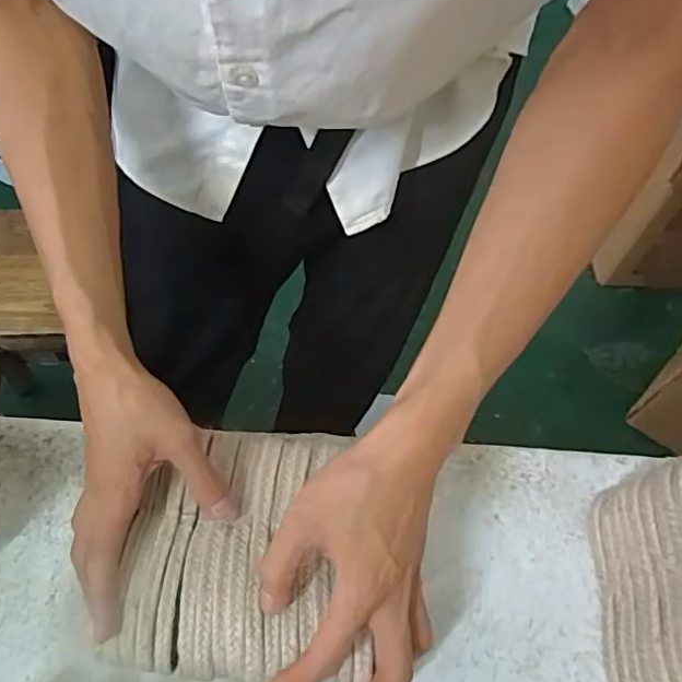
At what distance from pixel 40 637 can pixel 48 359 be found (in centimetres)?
52.2

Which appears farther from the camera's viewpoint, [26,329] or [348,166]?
[26,329]

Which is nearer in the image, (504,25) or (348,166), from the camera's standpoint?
(504,25)

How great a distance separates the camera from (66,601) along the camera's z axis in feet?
1.286

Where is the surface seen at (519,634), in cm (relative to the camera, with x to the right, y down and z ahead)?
(12.0, 20.6, 43.5)

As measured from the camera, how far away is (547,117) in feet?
1.175

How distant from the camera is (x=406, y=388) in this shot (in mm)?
351

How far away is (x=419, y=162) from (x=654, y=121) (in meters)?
0.218

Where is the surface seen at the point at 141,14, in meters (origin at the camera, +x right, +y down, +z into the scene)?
(-0.100, -0.158, 0.310)

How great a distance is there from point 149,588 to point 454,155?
393 millimetres

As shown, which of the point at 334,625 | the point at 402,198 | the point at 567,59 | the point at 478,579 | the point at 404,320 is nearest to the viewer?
the point at 334,625

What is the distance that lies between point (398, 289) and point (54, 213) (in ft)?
1.183

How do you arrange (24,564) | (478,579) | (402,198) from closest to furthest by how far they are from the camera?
(24,564) < (478,579) < (402,198)

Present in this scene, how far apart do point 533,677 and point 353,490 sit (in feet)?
0.684

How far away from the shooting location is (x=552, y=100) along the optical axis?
0.357m

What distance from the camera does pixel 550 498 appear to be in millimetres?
500

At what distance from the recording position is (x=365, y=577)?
32.1 centimetres

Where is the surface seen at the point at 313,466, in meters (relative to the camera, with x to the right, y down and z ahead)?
(-0.022, 0.089, 0.428)

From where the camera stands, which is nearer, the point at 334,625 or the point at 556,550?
the point at 334,625

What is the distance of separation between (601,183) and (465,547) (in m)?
0.264

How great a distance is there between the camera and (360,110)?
14.98 inches

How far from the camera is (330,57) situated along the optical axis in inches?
12.55

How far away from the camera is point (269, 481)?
41.3cm
